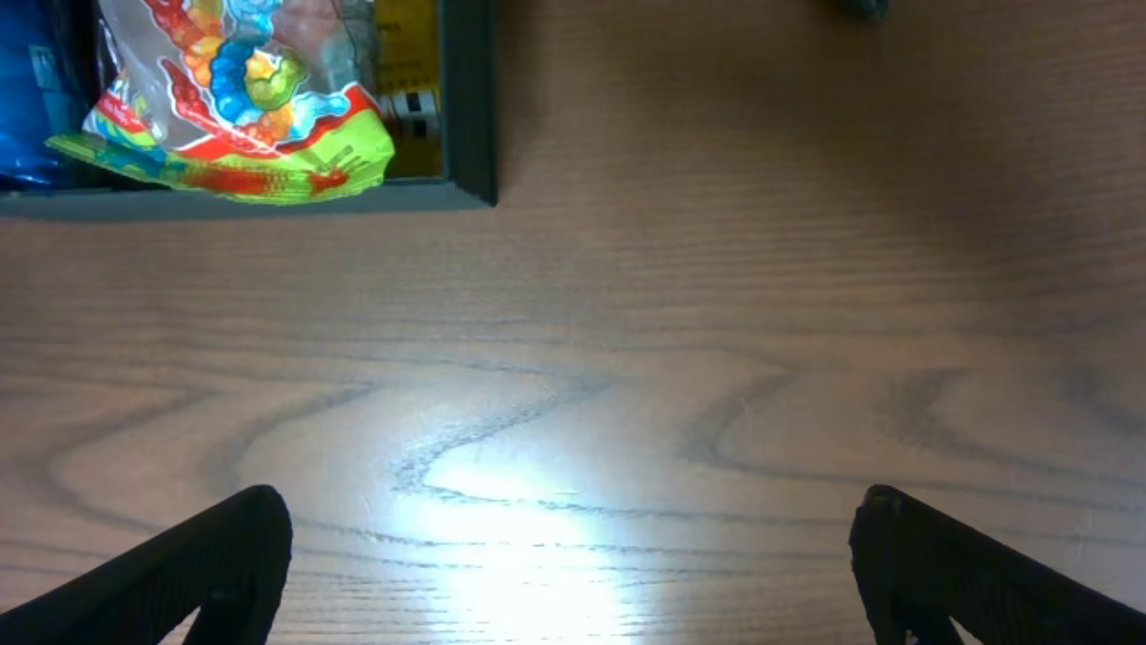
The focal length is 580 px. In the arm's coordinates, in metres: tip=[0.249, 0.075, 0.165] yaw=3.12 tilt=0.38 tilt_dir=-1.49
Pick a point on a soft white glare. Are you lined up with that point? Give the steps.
Soft white glare: pixel (521, 493)
Spot straight below the gripper: (585, 377)
Offset right in the image ≈ -0.030 m
Offset up in the image ≈ -0.056 m
Image right, in the arm's axes = (cos(yaw), sin(yaw)) = (cos(3.12), sin(3.12)) = (-1.000, 0.022)
Image up, in the arm's axes = (-sin(yaw), cos(yaw)) = (-0.022, -1.000)
Move = offset right * image right + offset up * image up = -0.030 * (-1.000, 0.022) + (-0.056) * (-0.022, -1.000) = (0.031, 0.055) m
Goal = tip + move = (0.249, 0.075) + (0.031, 0.055) = (0.280, 0.130) m
Distance to move = sqrt(0.031^2 + 0.055^2) = 0.063 m
Lined up (within 0.02 m)? 0.063 >= 0.02, so no
